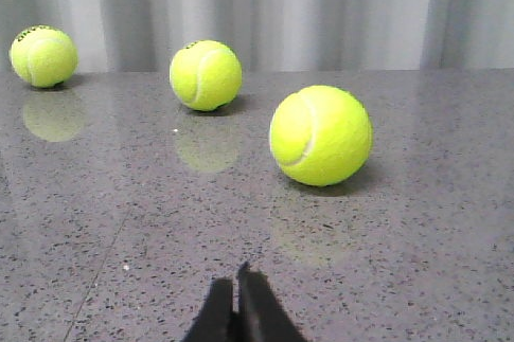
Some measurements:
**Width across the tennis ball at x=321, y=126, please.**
About 6.4 centimetres

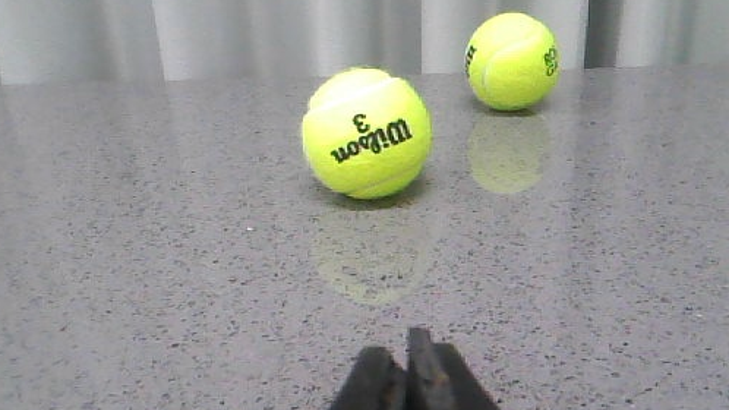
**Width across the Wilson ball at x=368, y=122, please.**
About 6.5 centimetres

